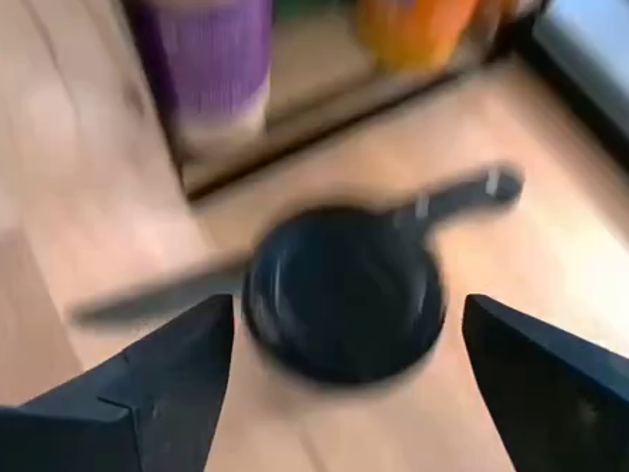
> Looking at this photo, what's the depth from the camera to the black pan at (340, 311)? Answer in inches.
approx. 4.5 inches
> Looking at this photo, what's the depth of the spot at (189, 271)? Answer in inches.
approx. 8.0 inches
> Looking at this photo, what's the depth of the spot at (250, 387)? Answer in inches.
approx. 7.4 inches
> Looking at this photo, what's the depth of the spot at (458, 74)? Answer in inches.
approx. 10.3 inches
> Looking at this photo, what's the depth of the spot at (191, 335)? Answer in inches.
approx. 3.2 inches
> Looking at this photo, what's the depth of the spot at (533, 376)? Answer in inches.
approx. 3.1 inches
